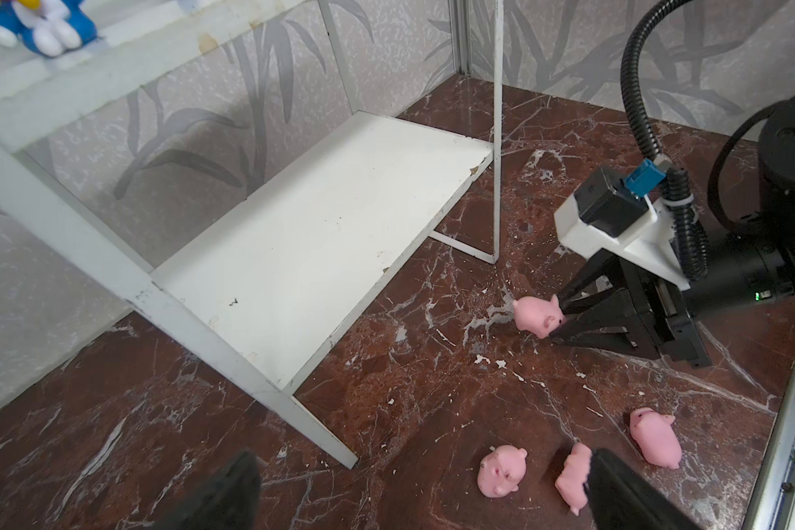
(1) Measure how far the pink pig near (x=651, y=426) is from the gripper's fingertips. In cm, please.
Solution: ~28.9 centimetres
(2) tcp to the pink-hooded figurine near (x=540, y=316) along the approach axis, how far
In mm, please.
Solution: ~193 millimetres
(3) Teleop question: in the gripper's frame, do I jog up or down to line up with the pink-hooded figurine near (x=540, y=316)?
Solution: down
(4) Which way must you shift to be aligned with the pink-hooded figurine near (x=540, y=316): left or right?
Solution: right
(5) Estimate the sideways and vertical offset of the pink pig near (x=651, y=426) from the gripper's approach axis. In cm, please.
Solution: 20.0 centimetres to the right; 15.3 centimetres down
